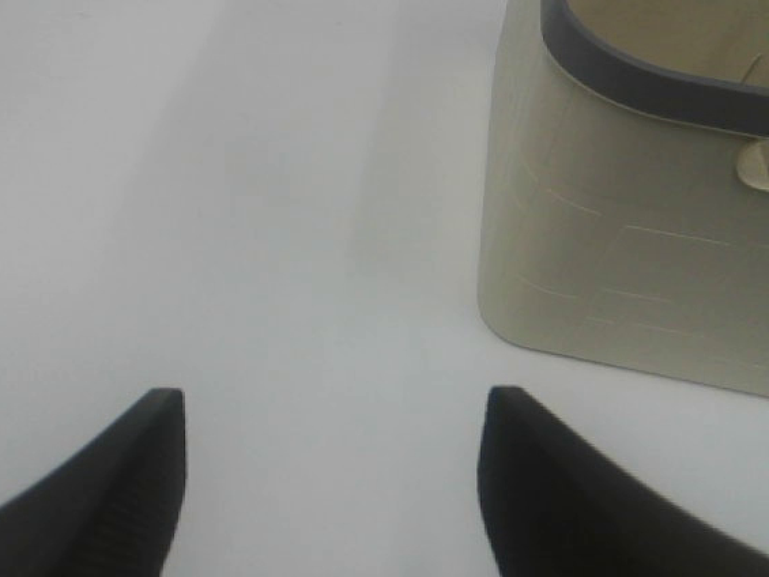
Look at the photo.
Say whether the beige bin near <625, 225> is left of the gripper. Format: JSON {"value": false}
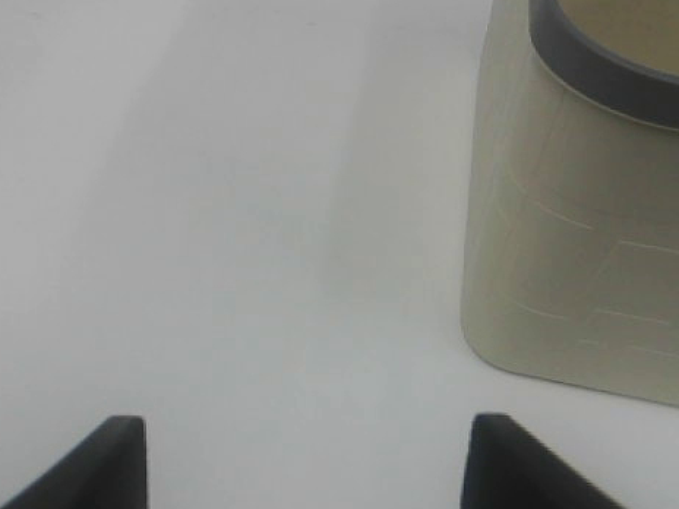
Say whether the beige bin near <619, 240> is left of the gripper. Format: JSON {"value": false}
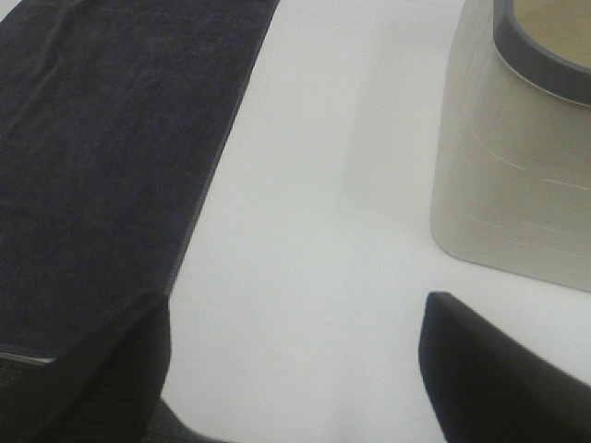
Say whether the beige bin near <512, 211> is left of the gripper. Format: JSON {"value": false}
